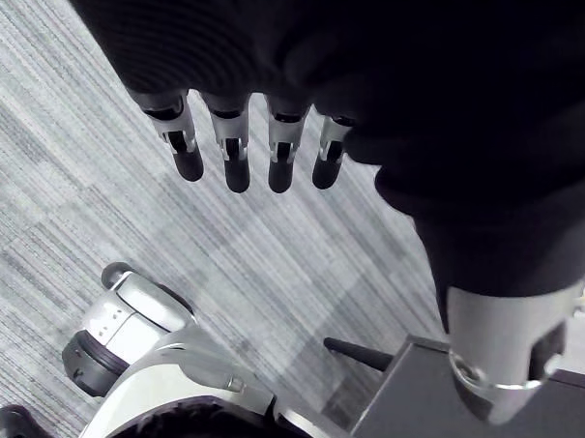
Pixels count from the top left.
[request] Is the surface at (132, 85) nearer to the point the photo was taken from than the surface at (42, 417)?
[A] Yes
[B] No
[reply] [A]
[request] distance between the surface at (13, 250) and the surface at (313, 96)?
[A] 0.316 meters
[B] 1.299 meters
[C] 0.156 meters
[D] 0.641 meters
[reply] [D]
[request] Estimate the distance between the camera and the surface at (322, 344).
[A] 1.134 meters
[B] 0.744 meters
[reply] [B]
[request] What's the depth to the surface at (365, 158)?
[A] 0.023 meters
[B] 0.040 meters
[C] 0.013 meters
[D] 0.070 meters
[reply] [D]
